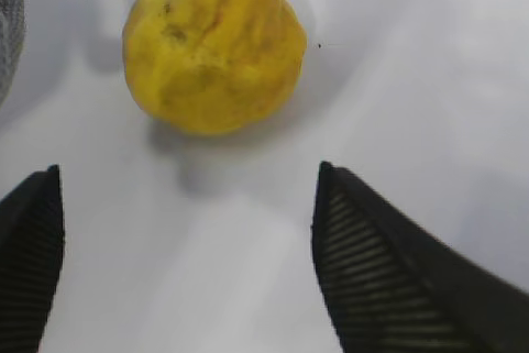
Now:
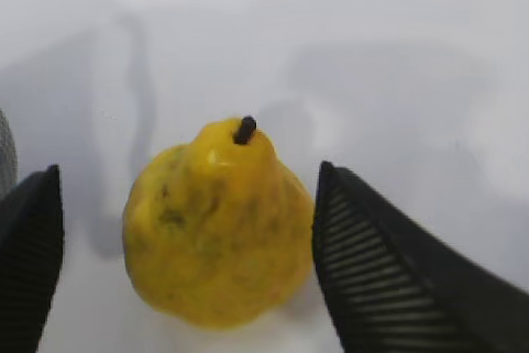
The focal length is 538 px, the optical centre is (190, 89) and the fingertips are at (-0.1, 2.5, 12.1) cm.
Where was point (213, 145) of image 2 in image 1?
out of view
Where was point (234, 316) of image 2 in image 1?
[223, 123]
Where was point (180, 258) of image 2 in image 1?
[178, 69]
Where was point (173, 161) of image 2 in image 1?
out of view
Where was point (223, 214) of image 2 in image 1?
[223, 31]
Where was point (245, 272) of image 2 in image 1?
[237, 85]
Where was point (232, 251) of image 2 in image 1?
[227, 65]
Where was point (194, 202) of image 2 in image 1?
[196, 18]
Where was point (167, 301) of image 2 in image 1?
[163, 107]
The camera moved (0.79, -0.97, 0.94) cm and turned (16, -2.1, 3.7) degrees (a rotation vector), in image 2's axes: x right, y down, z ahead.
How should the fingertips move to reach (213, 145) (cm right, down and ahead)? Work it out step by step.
Same point in image 1: out of view, so can't triangulate
Estimated depth ≈ 16.9 cm
Right of the camera = (x - centre x) × depth / focal length = (213 - 190) × 16.9 / 538 = 0.7 cm
Down from the camera = (y - centre y) × depth / focal length = (145 - 89) × 16.9 / 538 = 1.8 cm
From the fingertips = (right, down, depth) - fingertips = (0.7, 1.8, 16.9) - (-0.1, 2.5, 12.1) = (0.8, -0.7, 4.8) cm
Would closing now pinch that exact spot? no
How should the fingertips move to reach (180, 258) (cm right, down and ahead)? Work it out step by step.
Same point in image 1: (178, 69)
Lens distortion: small
Corrected for the turn = (178, 69) rotated by (-16, 2.1, -3.7) degrees = (201, 222)
Disparity in y = 222 - 258 = -36 px
Pixels from centre = 222 - 89 = 133 px
Depth = (focal length × move down - pixels from centre × move ahead) / disparity = (538 × (-0.97) - 133 × 0.94) / (-36) = (-521.86 - 125.02) / (-36) = -646.88 / (-36) = 18.0 cm
Right of the camera = (x - centre x) × depth / focal length = (180 - 190) × 18.0 / 538 = -0.3 cm
Down from the camera = (y - centre y) × depth / focal length = (258 - 89) × 18.0 / 538 = 5.7 cm
From the fingertips = (right, down, depth) - fingertips = (-0.3, 5.7, 18.0) - (-0.1, 2.5, 12.1) = (-0.2, 3.2, 5.9) cm
Would closing now pinch that exact spot? no
